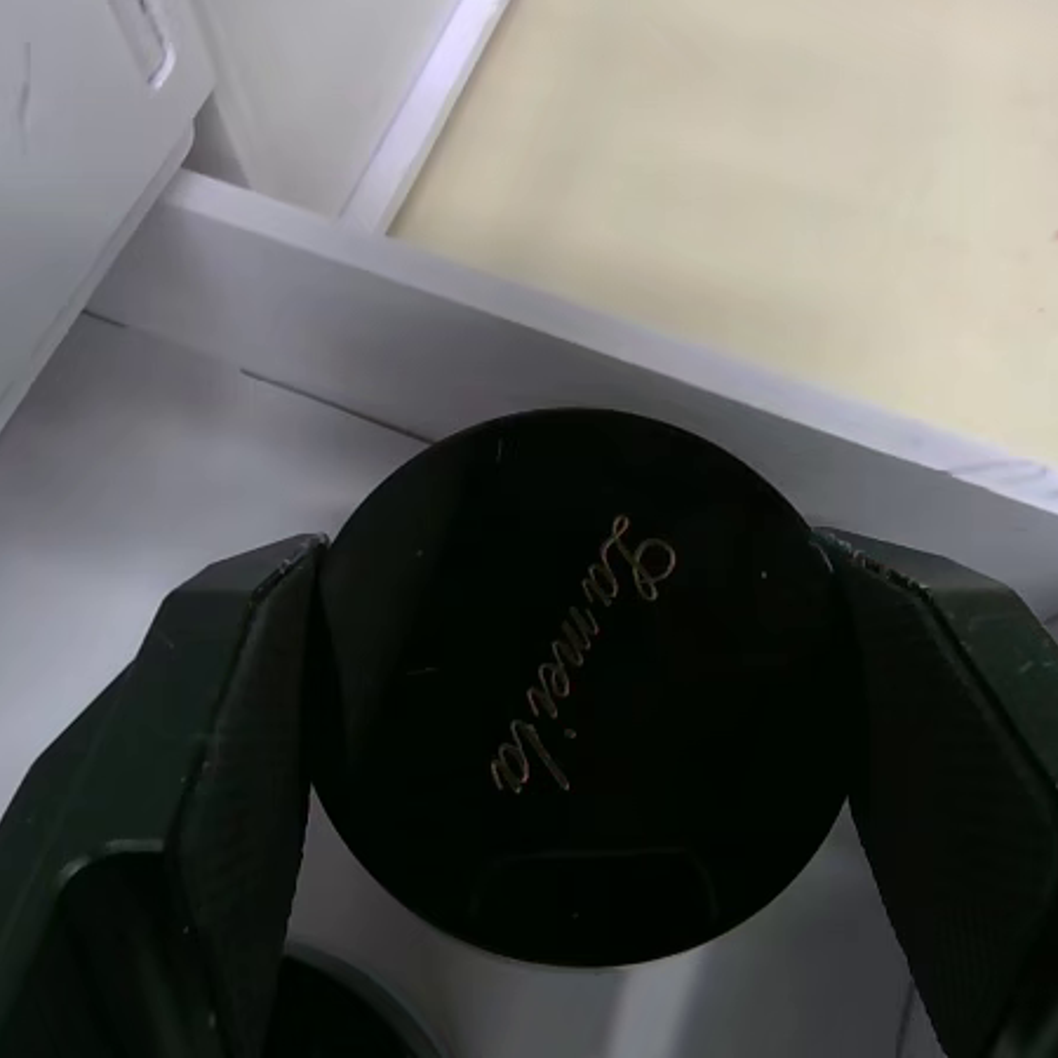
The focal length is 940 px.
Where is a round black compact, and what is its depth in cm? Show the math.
Location: (584, 715)
Edges: (581, 412), (581, 965)
Span in the image = 965 - 412 = 553 px
True span ≈ 4.7 cm
Distance from the camera = focal length · true span / span in the image = 940 · 4.7 / 553 = 8.0 cm
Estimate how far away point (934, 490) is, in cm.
9.5
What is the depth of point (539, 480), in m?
0.09
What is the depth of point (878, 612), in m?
0.08
